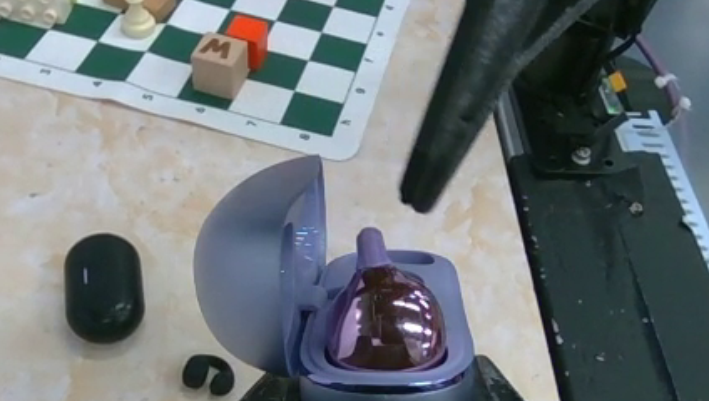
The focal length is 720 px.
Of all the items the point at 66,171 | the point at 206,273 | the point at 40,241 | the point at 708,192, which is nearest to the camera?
the point at 206,273

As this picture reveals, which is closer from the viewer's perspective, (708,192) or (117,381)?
(117,381)

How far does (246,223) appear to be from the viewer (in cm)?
11.2

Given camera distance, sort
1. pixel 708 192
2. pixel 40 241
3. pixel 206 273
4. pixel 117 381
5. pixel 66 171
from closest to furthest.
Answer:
pixel 206 273, pixel 117 381, pixel 40 241, pixel 66 171, pixel 708 192

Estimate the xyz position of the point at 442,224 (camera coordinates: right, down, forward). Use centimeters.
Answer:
(5.7, 1.6, 46.6)

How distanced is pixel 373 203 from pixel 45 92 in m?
0.24

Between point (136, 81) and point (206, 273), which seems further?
point (136, 81)

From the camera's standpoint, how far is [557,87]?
1.745ft

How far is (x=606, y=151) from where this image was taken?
51.5cm

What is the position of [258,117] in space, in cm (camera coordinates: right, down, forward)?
(-6.6, -5.6, 51.3)

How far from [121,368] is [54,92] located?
0.22 m

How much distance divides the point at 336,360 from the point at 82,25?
516 millimetres

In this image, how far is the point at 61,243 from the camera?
42.5 centimetres

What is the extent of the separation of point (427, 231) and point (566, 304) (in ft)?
0.32

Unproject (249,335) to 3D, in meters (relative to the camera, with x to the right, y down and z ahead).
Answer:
(-0.015, 0.019, 0.103)

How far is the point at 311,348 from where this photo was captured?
107 mm

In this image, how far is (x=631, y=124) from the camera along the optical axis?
548 millimetres

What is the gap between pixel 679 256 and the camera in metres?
0.46

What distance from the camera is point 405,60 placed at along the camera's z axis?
57.3 centimetres

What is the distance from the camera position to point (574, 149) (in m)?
0.51

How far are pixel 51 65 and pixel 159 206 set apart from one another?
0.499 ft

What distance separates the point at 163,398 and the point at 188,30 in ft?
1.00

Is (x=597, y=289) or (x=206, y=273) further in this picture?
(x=597, y=289)
